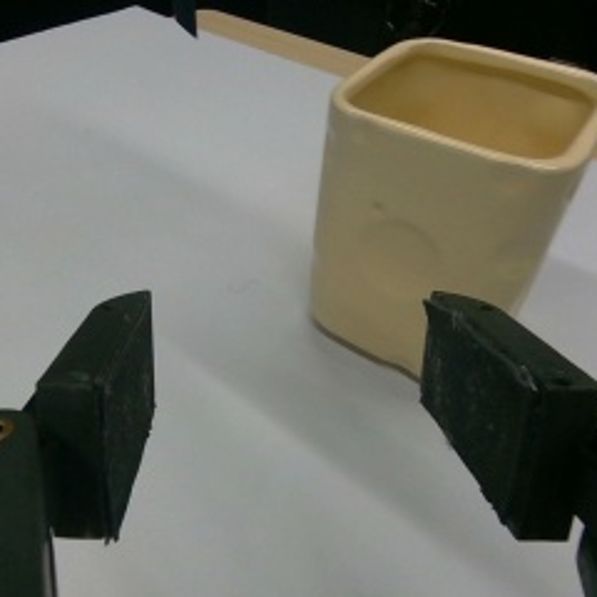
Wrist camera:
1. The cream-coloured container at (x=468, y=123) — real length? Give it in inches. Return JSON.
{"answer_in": 5.1}
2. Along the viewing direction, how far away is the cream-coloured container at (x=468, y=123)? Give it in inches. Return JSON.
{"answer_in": 8.8}
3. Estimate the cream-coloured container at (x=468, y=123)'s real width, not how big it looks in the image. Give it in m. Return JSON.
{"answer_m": 0.078}
